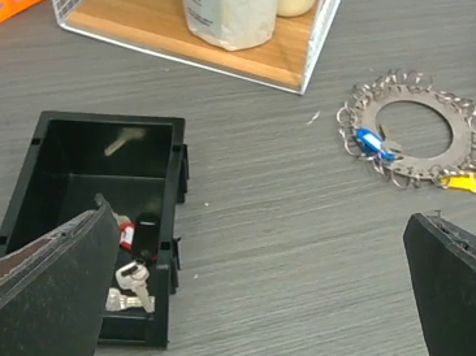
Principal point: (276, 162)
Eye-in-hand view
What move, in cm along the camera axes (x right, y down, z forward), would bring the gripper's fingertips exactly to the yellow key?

(20.4, 0.5, 37.0)

